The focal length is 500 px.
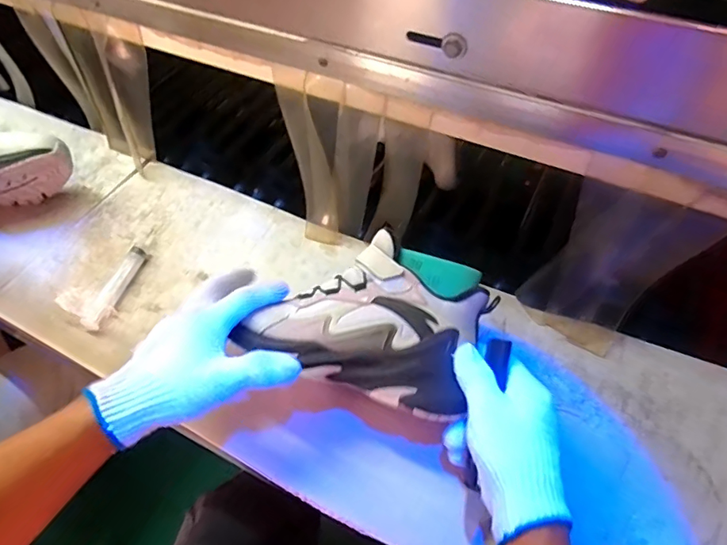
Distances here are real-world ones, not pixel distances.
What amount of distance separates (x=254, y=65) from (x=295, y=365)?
336 millimetres

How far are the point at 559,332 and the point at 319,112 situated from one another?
35.9 cm

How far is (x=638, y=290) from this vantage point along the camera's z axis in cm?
51.5

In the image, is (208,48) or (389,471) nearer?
(389,471)

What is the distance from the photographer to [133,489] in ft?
3.55

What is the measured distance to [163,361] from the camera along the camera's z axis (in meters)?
0.41

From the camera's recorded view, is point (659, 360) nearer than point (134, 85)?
Yes

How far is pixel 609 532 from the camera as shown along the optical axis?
0.44 meters

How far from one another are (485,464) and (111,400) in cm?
29.2

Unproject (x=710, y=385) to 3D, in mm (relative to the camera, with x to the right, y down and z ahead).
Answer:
(355, 116, 516)

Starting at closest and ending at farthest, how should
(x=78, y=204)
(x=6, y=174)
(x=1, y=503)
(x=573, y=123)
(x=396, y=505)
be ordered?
(x=1, y=503) → (x=573, y=123) → (x=396, y=505) → (x=6, y=174) → (x=78, y=204)

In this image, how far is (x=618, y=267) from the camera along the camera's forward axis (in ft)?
1.61

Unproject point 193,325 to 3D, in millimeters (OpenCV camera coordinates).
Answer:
(-146, 45, 434)

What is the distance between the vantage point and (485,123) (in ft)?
1.51

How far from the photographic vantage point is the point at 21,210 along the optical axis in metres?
0.72

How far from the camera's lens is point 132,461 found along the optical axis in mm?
1079

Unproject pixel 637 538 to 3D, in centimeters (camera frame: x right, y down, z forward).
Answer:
(23.8, 23.2, 43.9)

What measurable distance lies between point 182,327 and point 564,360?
0.39 meters

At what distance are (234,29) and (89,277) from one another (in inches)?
13.84

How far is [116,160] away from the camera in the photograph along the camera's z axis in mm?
779

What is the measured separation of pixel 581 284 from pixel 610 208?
9.9 centimetres

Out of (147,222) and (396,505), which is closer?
(396,505)

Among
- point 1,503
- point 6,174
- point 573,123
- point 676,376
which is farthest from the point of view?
point 6,174
